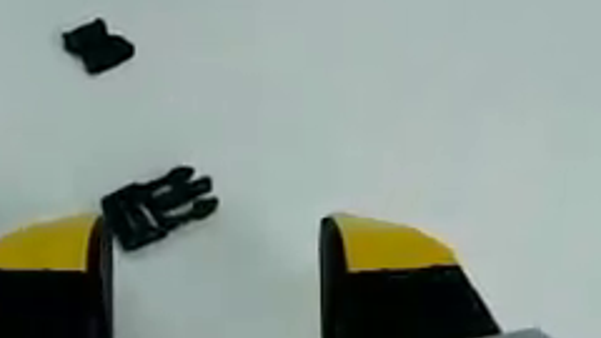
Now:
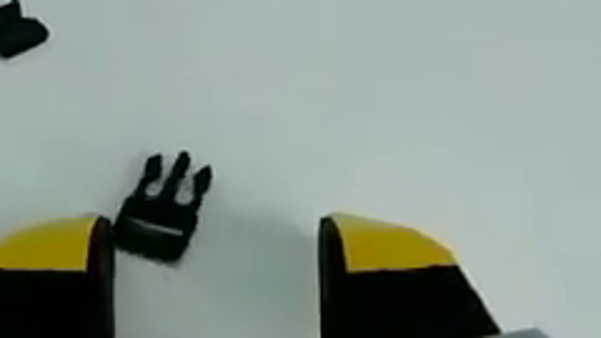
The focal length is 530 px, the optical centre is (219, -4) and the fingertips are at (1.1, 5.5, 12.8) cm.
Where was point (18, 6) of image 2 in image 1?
[103, 24]
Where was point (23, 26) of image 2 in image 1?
[109, 43]
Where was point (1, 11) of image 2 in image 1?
[87, 28]
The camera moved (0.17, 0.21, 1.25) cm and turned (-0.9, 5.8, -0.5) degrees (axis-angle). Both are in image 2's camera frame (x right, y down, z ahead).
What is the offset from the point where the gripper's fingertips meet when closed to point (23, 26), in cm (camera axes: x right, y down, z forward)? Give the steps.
Same point in image 1: (109, 43)
Lens distortion: too large to triangulate
Depth by eye ≈ 19.4 cm
Right of the camera ≈ -7.5 cm
Down from the camera ≈ 1.2 cm
From the fingertips = (right, down, depth) - fingertips = (-7.5, 1.2, 19.4) - (1.1, 5.5, 12.8) = (-8.6, -4.3, 6.6) cm
Between the fingers? no
